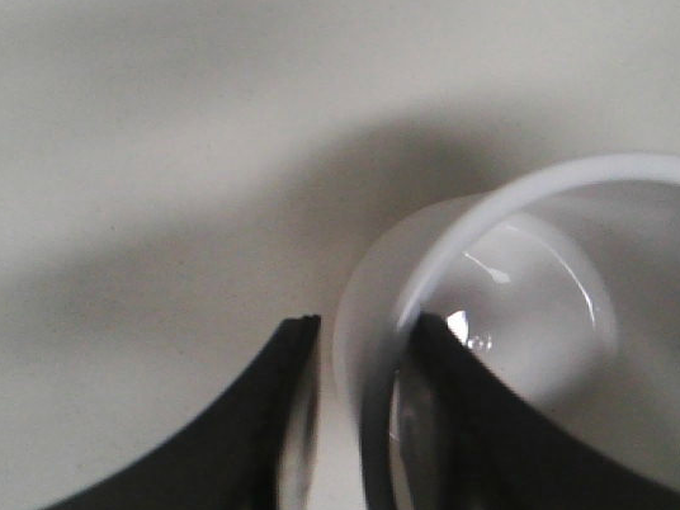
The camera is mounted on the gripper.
Point (141, 359) and point (251, 489): which is further from the camera?
[A] point (141, 359) [B] point (251, 489)
[A]
So how far is point (141, 359) from point (241, 250)?
[A] 0.023 m [B] 0.068 m [C] 0.119 m [D] 0.039 m
[D]
how far is point (251, 489) from point (327, 75) in real life
[A] 0.072 m [B] 0.141 m
[B]
